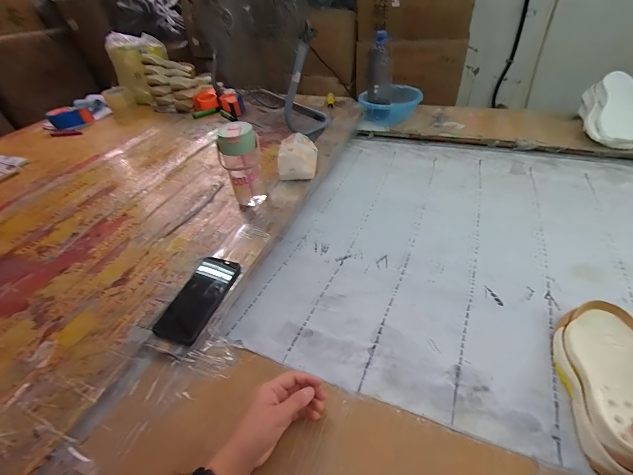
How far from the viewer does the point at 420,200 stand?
769 mm

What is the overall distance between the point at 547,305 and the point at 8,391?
0.871 metres

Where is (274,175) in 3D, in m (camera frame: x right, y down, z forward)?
(-0.121, -0.179, 0.861)

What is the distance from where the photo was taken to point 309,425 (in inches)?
15.13

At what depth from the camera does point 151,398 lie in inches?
16.74

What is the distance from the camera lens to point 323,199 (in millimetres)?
813

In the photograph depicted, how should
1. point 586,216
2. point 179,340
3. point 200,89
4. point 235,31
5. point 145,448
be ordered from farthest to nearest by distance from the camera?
point 200,89
point 235,31
point 586,216
point 179,340
point 145,448

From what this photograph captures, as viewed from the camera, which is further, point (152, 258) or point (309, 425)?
point (152, 258)

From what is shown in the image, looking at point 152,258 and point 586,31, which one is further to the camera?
point 586,31

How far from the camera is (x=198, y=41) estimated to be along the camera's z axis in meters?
2.254

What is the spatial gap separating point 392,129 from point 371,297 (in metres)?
0.697

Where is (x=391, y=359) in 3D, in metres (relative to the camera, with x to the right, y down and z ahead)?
(0.119, 0.195, 0.471)

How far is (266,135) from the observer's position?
103.2cm

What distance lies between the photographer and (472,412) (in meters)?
0.406

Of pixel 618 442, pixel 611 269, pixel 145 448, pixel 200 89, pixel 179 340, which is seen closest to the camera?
pixel 618 442

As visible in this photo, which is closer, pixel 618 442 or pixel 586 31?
pixel 618 442

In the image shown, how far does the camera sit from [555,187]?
29.91 inches

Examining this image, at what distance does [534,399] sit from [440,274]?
23.8 centimetres

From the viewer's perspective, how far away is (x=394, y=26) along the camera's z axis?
1.730m

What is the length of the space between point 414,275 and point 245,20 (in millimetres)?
982

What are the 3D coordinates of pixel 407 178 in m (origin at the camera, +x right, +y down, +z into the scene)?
(0.260, -0.169, 0.846)

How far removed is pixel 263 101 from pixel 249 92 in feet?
0.239

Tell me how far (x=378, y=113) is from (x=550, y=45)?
137.9cm
